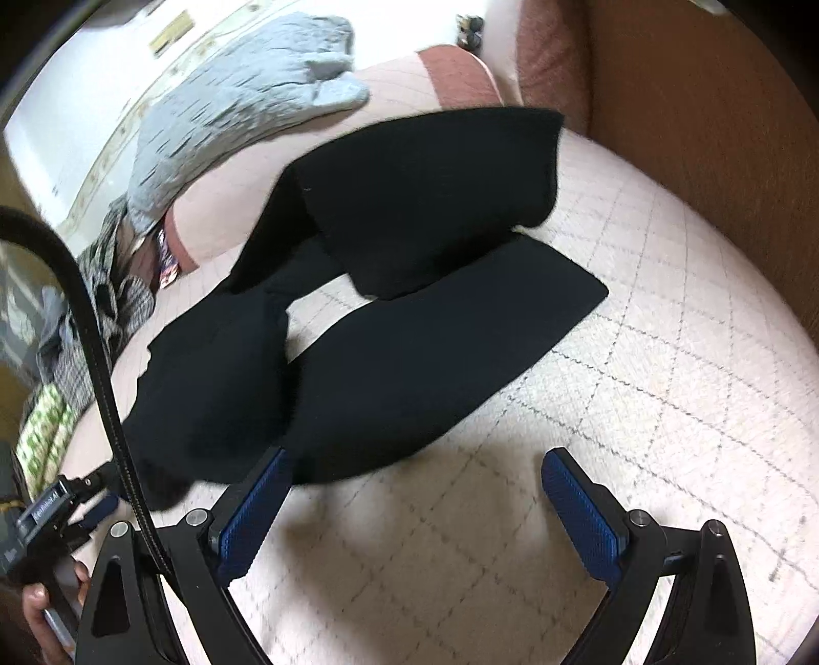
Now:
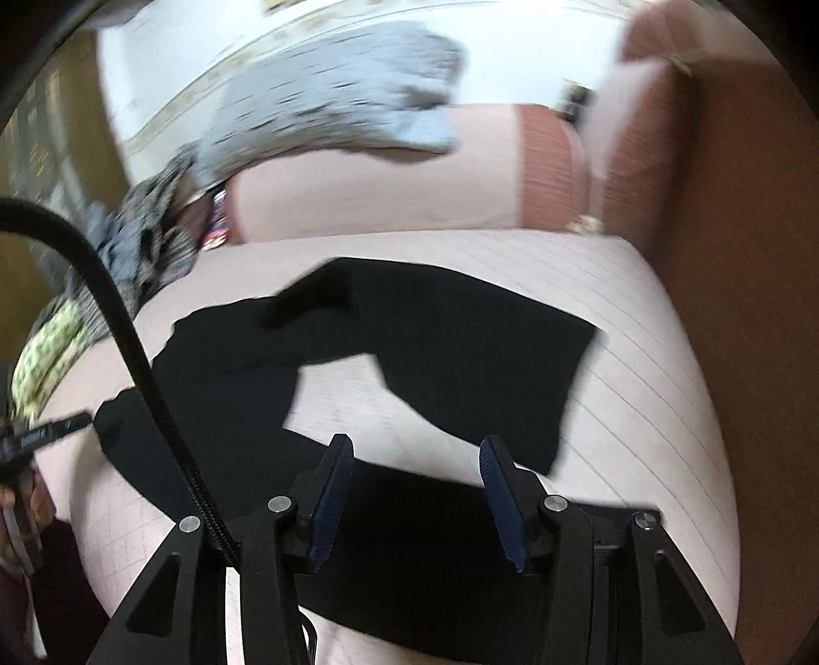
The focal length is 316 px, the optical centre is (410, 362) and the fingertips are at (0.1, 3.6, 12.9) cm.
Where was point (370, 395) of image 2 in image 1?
[353, 309]
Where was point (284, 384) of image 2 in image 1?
[269, 325]
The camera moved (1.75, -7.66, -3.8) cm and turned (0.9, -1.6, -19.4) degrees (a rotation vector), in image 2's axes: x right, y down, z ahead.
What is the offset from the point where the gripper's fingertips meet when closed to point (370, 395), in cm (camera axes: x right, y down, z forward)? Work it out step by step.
In image 1: (353, 309)
Lens distortion: small
With the camera's turn undone = (353, 309) rotated by (-0.9, 1.6, 19.4) degrees = (382, 300)
Parallax in y = 300 - 395 = -95 px
Pixels from centre = 300 - 362 = -62 px
Depth = (focal length * move down - pixels from centre * move ahead) / parallax = (316 * (-7.66) - (-62) * (-3.8)) / (-95) = (-2420.56 - 235.6) / (-95) = -2656.16 / (-95) = 28.0 cm
Right of the camera = (x - centre x) * depth / focal length = (370 - 410) * 28.0 / 316 = -3.5 cm
Down from the camera = (y - centre y) * depth / focal length = (395 - 362) * 28.0 / 316 = 2.9 cm
Offset = (right, down, depth) - fingertips = (-3.5, 2.9, 28.0) - (0.1, 3.6, 12.9) = (-3.6, -0.7, 15.1) cm
Between the fingers? no
